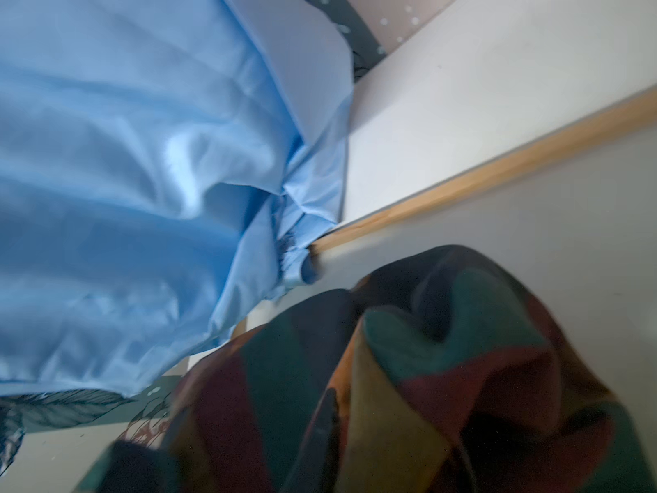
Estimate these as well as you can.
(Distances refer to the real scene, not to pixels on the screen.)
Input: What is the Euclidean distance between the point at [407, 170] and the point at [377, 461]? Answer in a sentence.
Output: It comes to 27.6 centimetres.
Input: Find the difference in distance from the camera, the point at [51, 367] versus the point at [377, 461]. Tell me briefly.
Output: Just about 21.2 centimetres.
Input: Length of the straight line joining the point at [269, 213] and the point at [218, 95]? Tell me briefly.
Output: Straight line: 18.1 centimetres.
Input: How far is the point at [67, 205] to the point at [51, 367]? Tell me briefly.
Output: Looks like 14.0 centimetres.
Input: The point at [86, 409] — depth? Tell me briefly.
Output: 63.3 centimetres from the camera.
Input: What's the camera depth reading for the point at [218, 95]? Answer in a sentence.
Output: The camera is 22.4 centimetres from the point at [218, 95].
